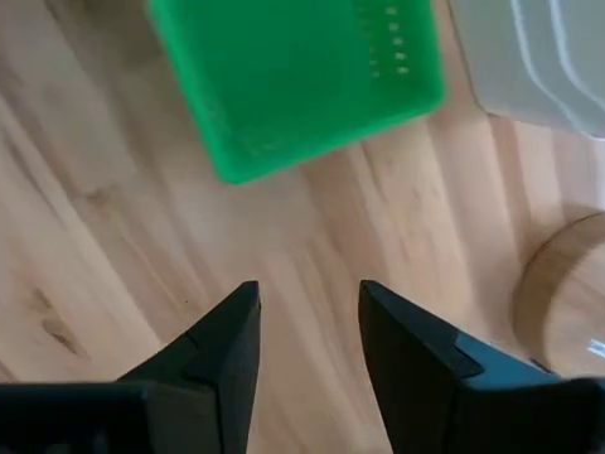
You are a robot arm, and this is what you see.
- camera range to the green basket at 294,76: 23.9 cm
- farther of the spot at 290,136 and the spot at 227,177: the spot at 290,136
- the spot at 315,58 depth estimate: 23.9 cm
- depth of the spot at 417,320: 8.2 cm
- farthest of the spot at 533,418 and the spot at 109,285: the spot at 109,285
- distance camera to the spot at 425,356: 7.1 cm
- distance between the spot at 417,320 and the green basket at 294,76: 19.1 cm
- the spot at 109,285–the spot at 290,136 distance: 14.7 cm
